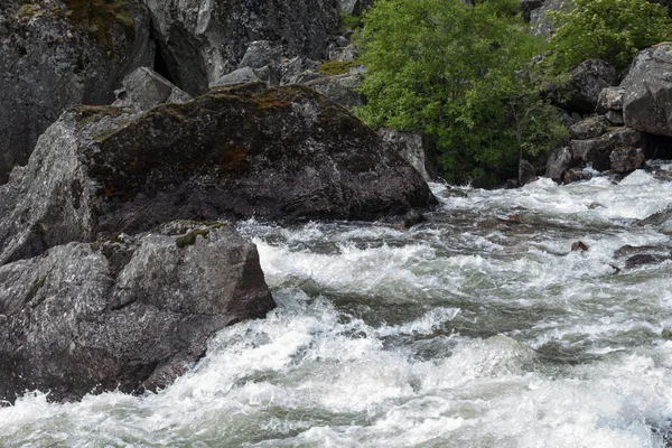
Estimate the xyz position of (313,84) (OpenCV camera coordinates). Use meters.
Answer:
(-0.87, -5.31, 28.47)

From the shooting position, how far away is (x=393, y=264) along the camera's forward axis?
13906 millimetres

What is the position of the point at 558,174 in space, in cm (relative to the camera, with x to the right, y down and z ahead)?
(687, -154, 2309)

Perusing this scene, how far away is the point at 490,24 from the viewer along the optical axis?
83.1 feet

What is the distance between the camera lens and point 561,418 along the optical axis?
305 inches

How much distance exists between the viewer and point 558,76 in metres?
25.4

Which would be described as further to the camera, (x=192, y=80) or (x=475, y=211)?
(x=192, y=80)

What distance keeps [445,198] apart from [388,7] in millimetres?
9615

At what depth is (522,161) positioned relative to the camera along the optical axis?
23.7m

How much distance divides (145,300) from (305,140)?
28.2ft

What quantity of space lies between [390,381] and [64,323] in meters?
4.50

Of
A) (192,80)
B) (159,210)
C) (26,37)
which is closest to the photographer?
(159,210)

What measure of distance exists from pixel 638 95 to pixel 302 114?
11078mm

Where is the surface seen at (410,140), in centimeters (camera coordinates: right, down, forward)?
(237, -265, 2377)

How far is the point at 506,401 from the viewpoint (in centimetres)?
821

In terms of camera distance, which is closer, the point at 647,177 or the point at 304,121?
the point at 304,121

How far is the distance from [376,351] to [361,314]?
58.6 inches

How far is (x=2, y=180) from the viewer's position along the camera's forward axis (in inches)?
1006

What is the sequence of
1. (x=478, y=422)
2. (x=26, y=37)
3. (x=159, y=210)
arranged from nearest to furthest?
(x=478, y=422) → (x=159, y=210) → (x=26, y=37)

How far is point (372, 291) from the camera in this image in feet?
41.0

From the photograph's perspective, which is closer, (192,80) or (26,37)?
(26,37)

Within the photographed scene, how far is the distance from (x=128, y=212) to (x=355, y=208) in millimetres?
5322

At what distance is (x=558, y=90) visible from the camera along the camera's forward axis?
26422 millimetres
